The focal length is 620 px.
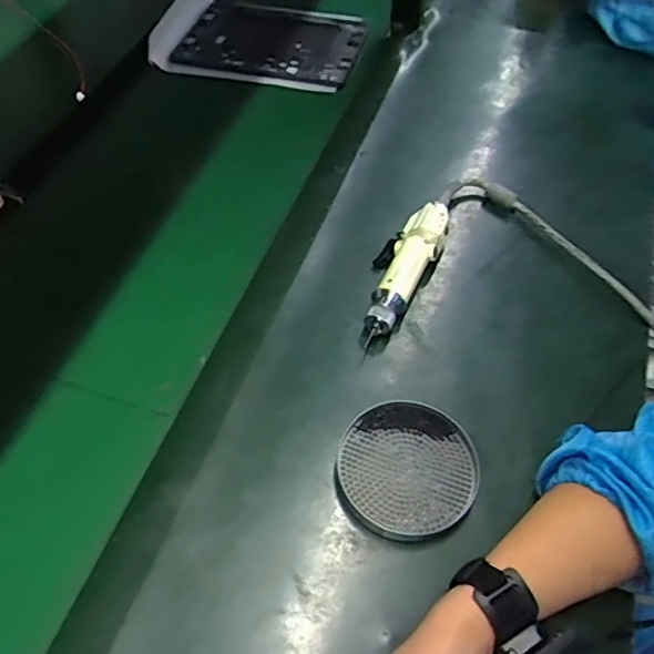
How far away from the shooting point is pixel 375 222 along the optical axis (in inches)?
26.80

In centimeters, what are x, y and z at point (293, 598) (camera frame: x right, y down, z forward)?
(-2.5, 20.0, 45.7)

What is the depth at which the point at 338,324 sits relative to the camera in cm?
60.9

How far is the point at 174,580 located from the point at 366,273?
344mm

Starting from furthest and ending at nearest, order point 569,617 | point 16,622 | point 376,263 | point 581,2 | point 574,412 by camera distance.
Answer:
point 581,2 > point 376,263 > point 574,412 > point 16,622 > point 569,617

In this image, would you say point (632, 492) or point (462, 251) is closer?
point (632, 492)

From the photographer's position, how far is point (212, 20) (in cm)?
92.2

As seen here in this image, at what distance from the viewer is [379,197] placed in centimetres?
70.5

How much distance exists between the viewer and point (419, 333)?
1.975ft

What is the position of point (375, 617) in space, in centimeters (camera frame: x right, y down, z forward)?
(3.5, 21.2, 45.2)

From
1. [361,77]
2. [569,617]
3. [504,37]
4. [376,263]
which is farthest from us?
[504,37]

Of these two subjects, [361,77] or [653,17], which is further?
[653,17]

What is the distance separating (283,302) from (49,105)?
2.306 ft

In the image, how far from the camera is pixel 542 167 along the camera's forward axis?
31.43 inches

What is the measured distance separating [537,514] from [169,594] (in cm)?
27.9

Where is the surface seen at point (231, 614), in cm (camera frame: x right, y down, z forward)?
(-6.9, 20.8, 44.8)

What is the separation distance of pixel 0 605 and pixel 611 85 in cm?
110.7

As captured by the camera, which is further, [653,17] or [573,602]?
[653,17]

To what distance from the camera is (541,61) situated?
0.976 metres

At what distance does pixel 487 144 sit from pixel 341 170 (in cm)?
20.2

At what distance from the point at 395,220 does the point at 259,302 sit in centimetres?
18.1

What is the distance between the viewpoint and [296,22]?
0.939 metres

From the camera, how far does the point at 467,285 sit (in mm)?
644
